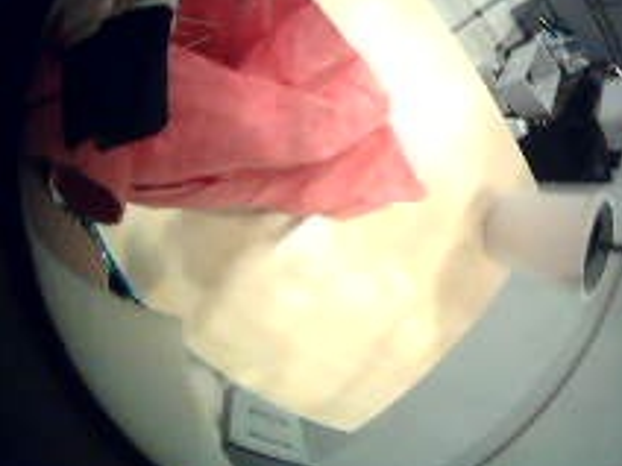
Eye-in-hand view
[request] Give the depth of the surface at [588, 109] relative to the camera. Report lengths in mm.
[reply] 342
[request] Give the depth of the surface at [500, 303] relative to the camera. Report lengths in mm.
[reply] 719
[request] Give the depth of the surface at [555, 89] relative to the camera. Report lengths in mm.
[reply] 484
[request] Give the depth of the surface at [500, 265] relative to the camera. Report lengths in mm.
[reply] 377
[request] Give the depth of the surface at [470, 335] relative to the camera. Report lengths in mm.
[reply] 778
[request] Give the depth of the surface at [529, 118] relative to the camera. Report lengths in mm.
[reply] 677
